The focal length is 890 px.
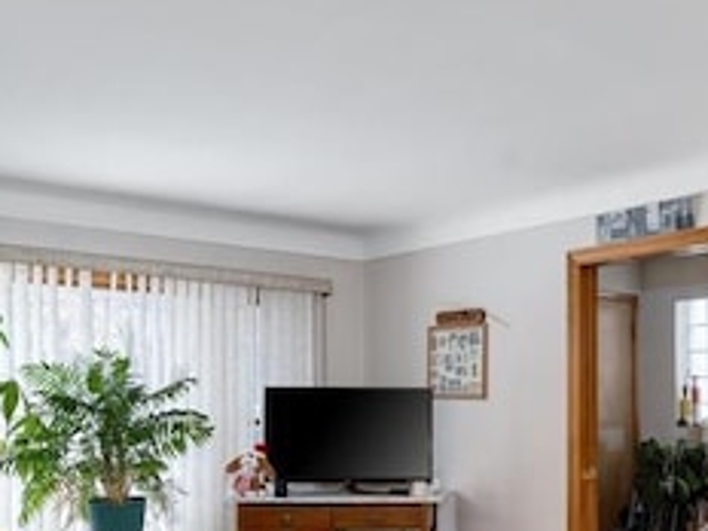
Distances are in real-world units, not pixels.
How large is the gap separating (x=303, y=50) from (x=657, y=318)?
444 centimetres

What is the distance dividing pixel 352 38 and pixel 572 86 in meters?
0.81

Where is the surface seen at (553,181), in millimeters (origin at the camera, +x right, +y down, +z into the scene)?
(1024, -420, 4520)

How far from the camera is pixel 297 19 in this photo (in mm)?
2826

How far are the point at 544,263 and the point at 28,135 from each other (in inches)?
98.7

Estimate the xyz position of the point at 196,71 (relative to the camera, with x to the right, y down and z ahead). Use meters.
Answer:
(-0.49, -0.63, 3.30)

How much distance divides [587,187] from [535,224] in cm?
48

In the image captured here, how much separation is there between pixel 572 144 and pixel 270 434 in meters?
2.51

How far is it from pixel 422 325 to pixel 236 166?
1.75m

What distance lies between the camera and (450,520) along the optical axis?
5378 mm

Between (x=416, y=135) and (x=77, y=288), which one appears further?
(x=77, y=288)

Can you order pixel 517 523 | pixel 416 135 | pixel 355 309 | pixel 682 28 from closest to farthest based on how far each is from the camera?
pixel 682 28 → pixel 416 135 → pixel 517 523 → pixel 355 309

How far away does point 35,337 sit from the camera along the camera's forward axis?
510 cm

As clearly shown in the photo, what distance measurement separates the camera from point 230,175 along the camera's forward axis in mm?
4757

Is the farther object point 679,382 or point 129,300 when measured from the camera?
point 679,382

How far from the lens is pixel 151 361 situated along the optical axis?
540 centimetres

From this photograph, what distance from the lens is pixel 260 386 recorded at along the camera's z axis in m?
5.74

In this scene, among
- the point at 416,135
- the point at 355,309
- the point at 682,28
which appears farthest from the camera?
the point at 355,309

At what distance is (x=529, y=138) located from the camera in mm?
3841

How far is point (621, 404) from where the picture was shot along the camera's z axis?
646 centimetres

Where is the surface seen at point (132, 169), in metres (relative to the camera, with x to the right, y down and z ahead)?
(-1.01, -0.43, 4.70)

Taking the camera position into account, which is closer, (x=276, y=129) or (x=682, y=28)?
(x=682, y=28)

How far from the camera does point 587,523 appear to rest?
14.7 feet
